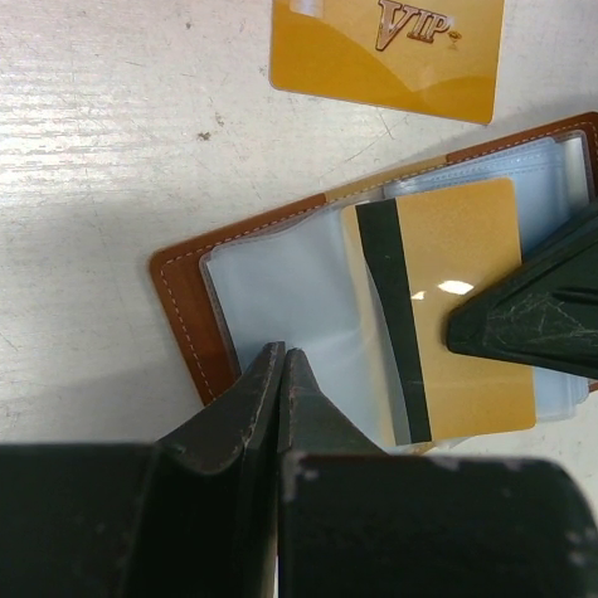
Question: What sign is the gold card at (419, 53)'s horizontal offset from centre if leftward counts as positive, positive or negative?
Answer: Negative

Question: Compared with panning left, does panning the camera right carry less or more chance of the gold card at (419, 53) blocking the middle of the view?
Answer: More

